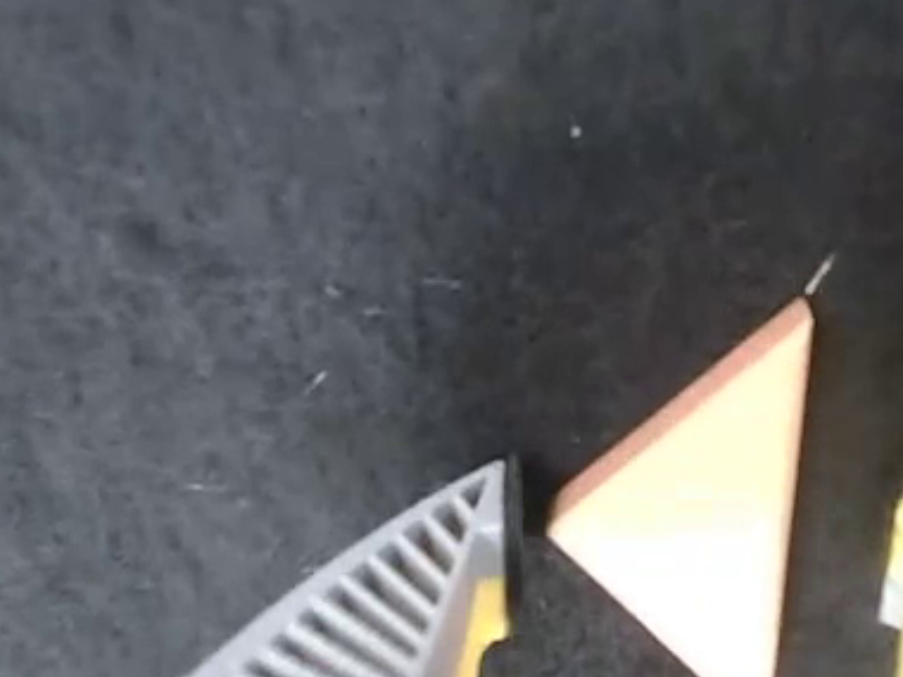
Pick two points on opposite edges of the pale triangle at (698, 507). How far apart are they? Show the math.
Real size ~ 2.4 cm
Edges: (558, 492), (790, 518)
Size in the image = sqrt((790 - 558)**2 + (518 - 492)**2) = 233 px
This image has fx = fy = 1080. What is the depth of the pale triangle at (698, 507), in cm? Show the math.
Distance from the camera = focal length * real size / size in the image = 1080 * 2.4 / 233 = 11.1 cm
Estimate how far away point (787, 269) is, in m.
0.103
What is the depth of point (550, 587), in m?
0.119
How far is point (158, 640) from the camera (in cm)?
12.4
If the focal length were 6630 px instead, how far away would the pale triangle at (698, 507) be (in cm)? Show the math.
Distance from the camera = focal length * real size / size in the image = 6630 * 2.4 / 233 = 68.3 cm
